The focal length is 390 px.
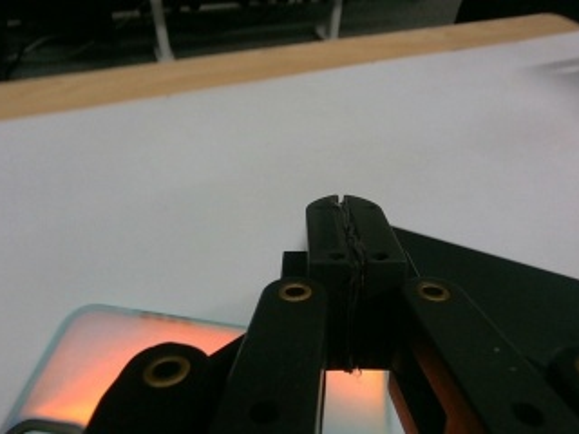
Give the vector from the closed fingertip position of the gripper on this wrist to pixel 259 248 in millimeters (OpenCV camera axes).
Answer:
(-30, 10, 110)

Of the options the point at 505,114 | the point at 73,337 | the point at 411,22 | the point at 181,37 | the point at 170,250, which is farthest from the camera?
the point at 411,22

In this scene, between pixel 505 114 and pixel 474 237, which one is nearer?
pixel 474 237

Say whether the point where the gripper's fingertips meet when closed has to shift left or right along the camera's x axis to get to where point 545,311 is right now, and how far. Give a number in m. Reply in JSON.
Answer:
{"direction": "right", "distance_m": 0.115}

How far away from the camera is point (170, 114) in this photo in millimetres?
305

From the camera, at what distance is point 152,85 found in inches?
14.18

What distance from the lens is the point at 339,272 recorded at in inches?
2.93

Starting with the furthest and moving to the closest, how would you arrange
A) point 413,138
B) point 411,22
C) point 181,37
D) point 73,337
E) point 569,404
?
point 411,22 → point 181,37 → point 413,138 → point 73,337 → point 569,404

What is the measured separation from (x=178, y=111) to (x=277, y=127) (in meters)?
0.079

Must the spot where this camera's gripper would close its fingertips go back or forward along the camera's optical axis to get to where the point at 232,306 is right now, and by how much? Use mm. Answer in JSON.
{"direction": "forward", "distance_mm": 84}

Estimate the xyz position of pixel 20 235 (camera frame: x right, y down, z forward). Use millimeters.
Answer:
(-147, 10, 220)

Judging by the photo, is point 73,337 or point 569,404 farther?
point 73,337

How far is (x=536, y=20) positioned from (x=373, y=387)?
1.991 feet

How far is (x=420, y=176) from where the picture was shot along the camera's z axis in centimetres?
27.4

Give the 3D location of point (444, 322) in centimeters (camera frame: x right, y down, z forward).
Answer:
(2.5, 1.7, 6.1)

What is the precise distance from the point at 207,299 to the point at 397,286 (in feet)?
0.467

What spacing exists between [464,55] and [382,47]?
91mm

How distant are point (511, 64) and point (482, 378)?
453 mm

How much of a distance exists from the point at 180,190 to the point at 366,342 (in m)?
0.197

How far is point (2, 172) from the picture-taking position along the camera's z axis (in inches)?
9.91

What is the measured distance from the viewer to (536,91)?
14.54 inches

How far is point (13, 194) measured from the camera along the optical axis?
0.241 m

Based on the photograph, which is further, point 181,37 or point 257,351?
point 181,37

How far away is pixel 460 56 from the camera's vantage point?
410 millimetres

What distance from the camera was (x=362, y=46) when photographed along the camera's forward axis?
0.455m

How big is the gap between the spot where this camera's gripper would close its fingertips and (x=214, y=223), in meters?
0.134

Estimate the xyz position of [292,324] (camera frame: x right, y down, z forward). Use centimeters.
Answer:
(0.0, 1.7, 6.1)
